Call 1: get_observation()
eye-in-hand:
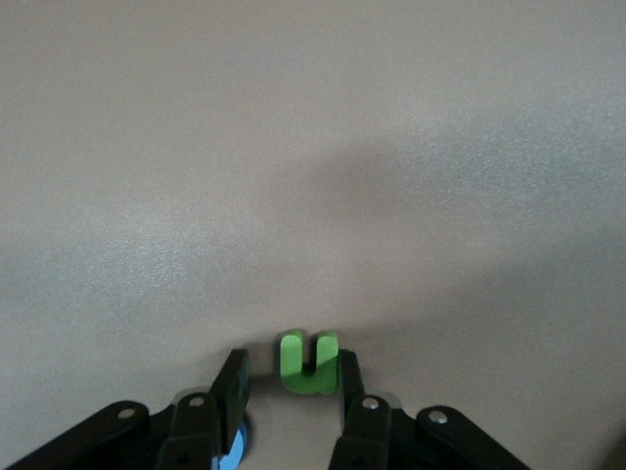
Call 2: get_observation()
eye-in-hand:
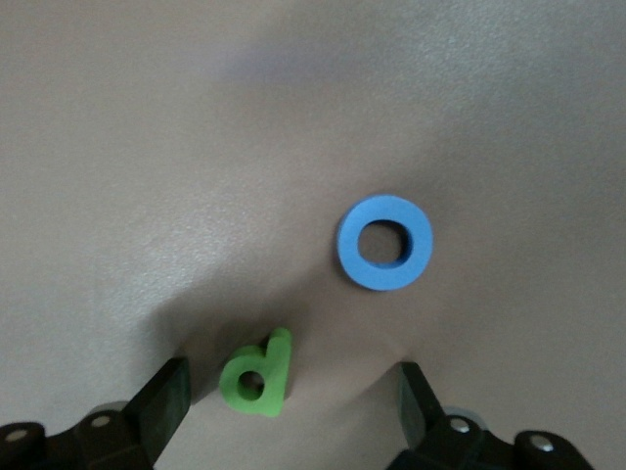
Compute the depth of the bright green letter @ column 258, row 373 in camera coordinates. 144 mm.
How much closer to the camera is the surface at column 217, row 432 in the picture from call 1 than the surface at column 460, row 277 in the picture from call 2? 33 mm.
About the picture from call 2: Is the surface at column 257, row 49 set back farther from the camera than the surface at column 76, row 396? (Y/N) N.
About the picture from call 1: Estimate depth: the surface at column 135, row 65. 156 mm.
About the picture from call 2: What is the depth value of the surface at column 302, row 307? 140 mm.
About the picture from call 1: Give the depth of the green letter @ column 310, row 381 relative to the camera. 150 mm.
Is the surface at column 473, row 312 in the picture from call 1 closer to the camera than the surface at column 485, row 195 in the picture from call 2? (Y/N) N.
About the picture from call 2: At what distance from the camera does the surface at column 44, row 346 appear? 143 mm.
